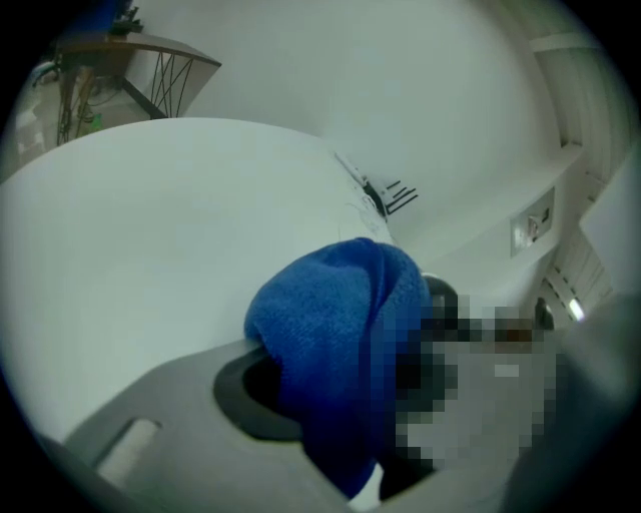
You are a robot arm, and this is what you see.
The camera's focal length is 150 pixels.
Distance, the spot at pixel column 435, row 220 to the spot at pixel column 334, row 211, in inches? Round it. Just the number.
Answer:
40
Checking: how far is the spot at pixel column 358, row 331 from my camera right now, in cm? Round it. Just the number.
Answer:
7
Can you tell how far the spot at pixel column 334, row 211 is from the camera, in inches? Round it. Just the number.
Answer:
12
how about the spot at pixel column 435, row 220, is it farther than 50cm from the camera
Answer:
yes
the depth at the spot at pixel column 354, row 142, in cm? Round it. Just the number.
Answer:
75
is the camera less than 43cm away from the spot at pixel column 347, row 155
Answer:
no
